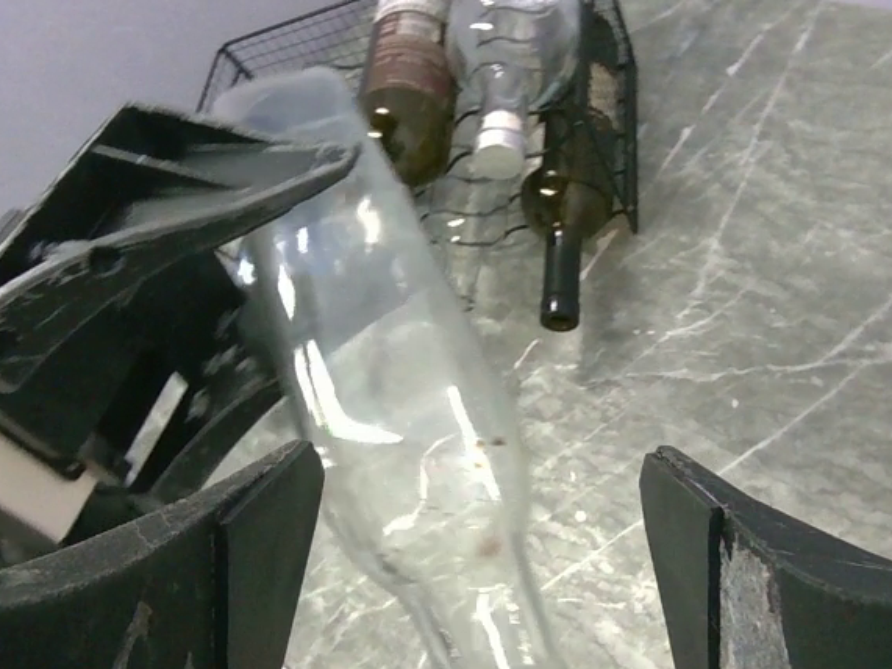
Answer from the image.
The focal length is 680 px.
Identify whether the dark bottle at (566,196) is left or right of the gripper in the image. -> right
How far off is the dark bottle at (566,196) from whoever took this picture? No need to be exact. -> 0.51m
